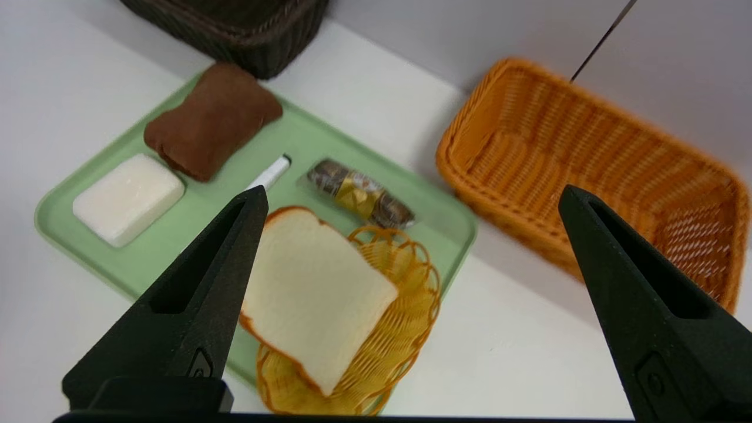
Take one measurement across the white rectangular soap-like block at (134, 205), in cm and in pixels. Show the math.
True span ≈ 6.5 cm
Edge pixels: (107, 174), (150, 224)
Span in pixels = √((150 − 107)² + (224 − 174)²) = 66 px
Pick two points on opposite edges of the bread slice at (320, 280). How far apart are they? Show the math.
True span ≈ 9.9 cm
Edge pixels: (266, 344), (351, 245)
Span in pixels = √((351 − 266)² + (344 − 245)²) = 130 px
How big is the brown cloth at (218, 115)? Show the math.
True span ≈ 12.4 cm
Edge pixels: (167, 162), (256, 81)
Span in pixels = √((256 − 167)² + (162 − 81)²) = 120 px
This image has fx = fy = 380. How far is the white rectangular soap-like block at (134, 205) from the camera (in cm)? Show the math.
Depth = focal length × true span / span in pixels = 380 × 6.5 / 66 = 37.4 cm
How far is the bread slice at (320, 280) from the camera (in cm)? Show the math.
Depth = focal length × true span / span in pixels = 380 × 9.9 / 130 = 28.9 cm
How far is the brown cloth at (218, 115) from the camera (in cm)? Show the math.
Depth = focal length × true span / span in pixels = 380 × 12.4 / 120 = 39.3 cm
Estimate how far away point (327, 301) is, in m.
0.30
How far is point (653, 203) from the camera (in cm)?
44.9
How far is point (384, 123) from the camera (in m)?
0.48
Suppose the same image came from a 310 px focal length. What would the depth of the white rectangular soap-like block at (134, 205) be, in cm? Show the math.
Depth = focal length × true span / span in pixels = 310 × 6.5 / 66 = 30.5 cm
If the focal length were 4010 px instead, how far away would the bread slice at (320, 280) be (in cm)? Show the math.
Depth = focal length × true span / span in pixels = 4010 × 9.9 / 130 = 305.4 cm
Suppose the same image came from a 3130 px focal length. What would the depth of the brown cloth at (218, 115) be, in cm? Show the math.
Depth = focal length × true span / span in pixels = 3130 × 12.4 / 120 = 323.4 cm
